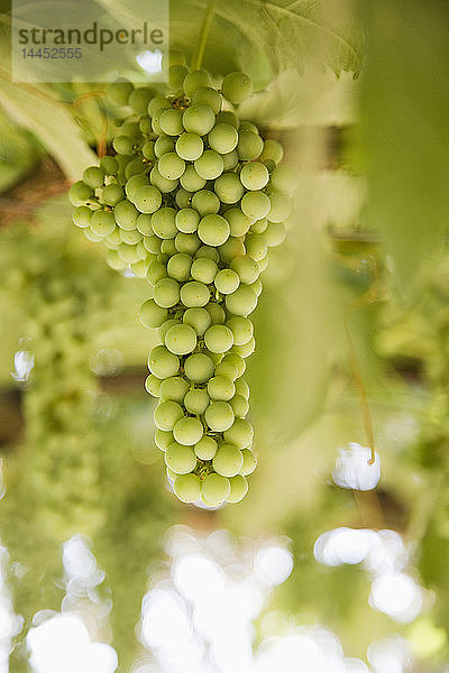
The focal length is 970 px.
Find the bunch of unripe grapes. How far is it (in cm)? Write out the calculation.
Pixel: (194, 259)
Edges: (177, 64), (211, 505)
Span in pixels = √((211 - 177)² + (505 - 64)²) = 442 px
Physical span ≈ 19.5 cm
Depth = focal length · physical span / span in pixels = 970 · 19.5 / 442 = 42.8 cm
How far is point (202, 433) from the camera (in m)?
0.409
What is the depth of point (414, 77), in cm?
42.2
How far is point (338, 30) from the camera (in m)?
0.473
